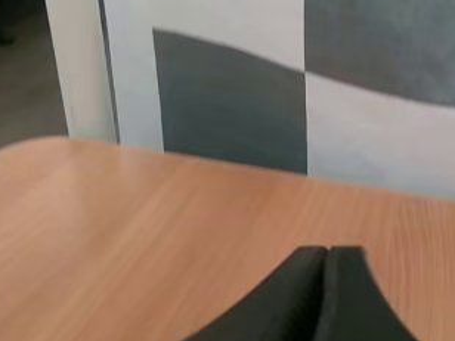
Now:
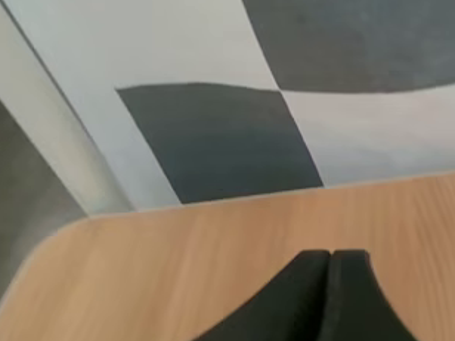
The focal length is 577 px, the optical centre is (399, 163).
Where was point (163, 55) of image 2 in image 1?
[211, 1]
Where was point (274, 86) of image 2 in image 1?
[300, 66]
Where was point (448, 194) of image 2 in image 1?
[432, 215]
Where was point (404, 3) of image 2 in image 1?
[447, 21]
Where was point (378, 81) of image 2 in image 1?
[400, 88]
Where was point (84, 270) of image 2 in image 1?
[49, 177]
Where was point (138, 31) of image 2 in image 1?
out of view
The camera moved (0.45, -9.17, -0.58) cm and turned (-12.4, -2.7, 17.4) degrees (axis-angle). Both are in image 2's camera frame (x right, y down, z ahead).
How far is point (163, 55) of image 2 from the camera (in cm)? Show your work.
Same point in image 1: (211, 1)
Lens distortion: small
Corrected for the turn = (211, 1) rotated by (12.4, 2.7, -17.4) degrees = (166, -72)
Parallax in y = -72 - 55 = -127 px
Pixels from centre = -72 - 163 = -235 px
Depth = (focal length · move down - pixels from centre · move ahead) / parallax = (577 · (-9.17) - (-235) · (-0.58)) / (-127) = (-5291.09 - 136.3) / (-127) = -5427.39 / (-127) = 42.7 cm
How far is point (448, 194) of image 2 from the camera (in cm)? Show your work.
Same point in image 1: (432, 215)
Lens distortion: small
Corrected for the turn = (432, 215) rotated by (12.4, 2.7, -17.4) degrees = (455, 75)
Parallax in y = 75 - 194 = -119 px
Pixels from centre = 75 - 163 = -88 px
Depth = (focal length · move down - pixels from centre · move ahead) / parallax = (577 · (-9.17) - (-88) · (-0.58)) / (-119) = (-5291.09 - 51.04) / (-119) = -5342.13 / (-119) = 44.9 cm
